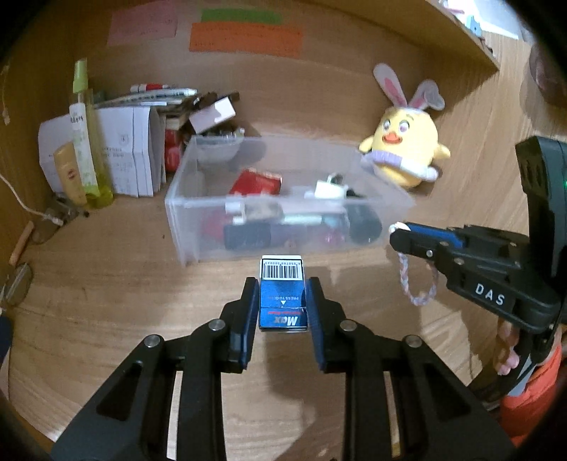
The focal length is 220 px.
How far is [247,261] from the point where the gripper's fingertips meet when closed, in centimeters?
9.4

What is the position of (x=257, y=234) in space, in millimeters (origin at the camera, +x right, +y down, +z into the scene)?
(-24, 5, 199)

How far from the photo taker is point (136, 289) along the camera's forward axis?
166mm

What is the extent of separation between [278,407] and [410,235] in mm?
161

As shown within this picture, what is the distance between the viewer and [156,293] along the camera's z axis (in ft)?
0.553

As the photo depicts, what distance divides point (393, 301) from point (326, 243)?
0.099 metres

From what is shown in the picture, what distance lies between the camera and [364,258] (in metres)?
0.246

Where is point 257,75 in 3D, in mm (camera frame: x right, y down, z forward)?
(-49, -287, 333)

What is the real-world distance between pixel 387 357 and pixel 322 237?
16.7 centimetres

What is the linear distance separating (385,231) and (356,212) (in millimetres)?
66

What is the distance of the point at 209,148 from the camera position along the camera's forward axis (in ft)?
0.905

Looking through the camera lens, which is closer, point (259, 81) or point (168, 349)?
point (168, 349)

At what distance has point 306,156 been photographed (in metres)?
0.319

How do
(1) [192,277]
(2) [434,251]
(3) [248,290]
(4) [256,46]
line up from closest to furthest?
(3) [248,290] < (2) [434,251] < (1) [192,277] < (4) [256,46]

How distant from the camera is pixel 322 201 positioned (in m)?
0.185

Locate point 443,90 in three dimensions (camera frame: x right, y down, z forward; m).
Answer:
(0.361, -0.313, 0.315)

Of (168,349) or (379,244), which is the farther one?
(379,244)

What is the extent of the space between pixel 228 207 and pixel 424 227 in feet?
0.534

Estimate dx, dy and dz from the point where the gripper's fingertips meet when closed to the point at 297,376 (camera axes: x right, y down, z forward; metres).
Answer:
(0.011, 0.076, 0.006)

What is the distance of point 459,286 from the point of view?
0.296ft

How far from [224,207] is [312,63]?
36.5 cm

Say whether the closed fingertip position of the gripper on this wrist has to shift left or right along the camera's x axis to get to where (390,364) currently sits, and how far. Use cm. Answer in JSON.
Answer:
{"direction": "right", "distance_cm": 3.9}

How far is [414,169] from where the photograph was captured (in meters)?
0.334

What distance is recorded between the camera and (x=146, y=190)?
0.265 m

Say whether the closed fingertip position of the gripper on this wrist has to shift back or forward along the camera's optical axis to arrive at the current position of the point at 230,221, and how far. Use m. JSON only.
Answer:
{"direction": "forward", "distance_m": 0.048}

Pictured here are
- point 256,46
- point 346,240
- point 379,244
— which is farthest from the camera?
point 256,46
